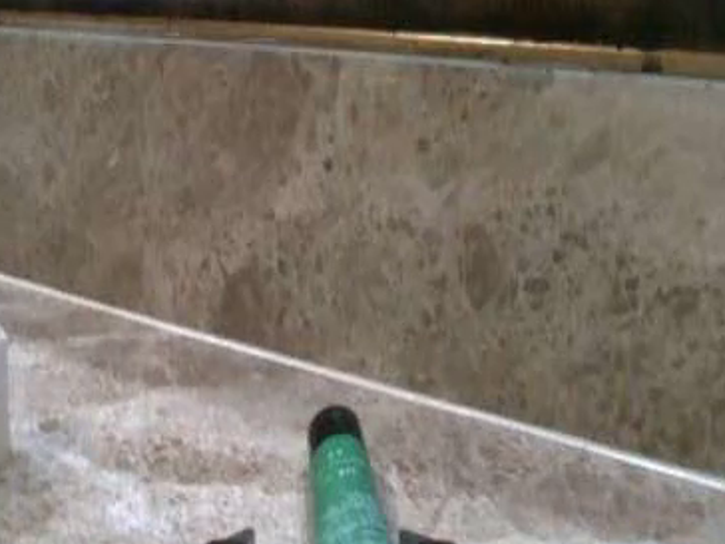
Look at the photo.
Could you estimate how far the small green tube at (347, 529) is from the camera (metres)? 0.222 metres or so.
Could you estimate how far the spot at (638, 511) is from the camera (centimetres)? Roughly 27.1 centimetres from the viewpoint.
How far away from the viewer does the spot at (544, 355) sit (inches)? The camera is 11.9 inches from the spot at (544, 355).
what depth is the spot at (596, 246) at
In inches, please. Maybe 11.2 inches.
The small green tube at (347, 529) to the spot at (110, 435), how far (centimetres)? I get 13.2 centimetres.
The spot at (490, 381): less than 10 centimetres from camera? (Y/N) N
